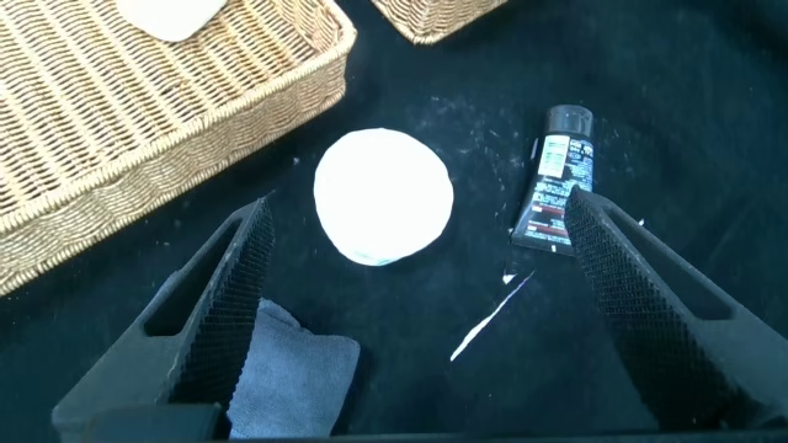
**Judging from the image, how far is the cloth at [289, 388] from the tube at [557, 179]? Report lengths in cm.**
26.4

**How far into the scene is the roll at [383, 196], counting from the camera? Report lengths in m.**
0.293

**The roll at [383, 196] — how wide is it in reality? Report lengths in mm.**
105

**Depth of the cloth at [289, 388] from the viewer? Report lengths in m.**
0.231

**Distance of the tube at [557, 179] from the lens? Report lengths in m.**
0.338

